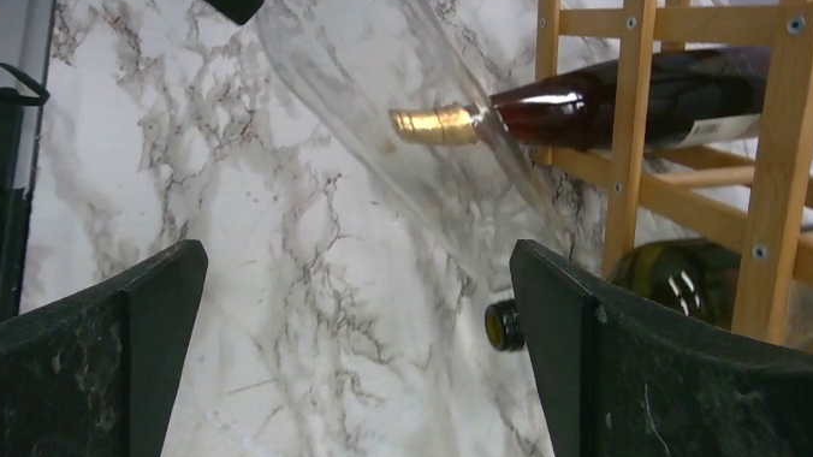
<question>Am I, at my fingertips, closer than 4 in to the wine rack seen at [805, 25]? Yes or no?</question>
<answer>no</answer>
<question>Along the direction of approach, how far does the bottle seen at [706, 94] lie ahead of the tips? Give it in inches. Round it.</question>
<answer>8 in</answer>
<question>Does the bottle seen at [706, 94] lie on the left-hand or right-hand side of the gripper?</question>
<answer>right</answer>
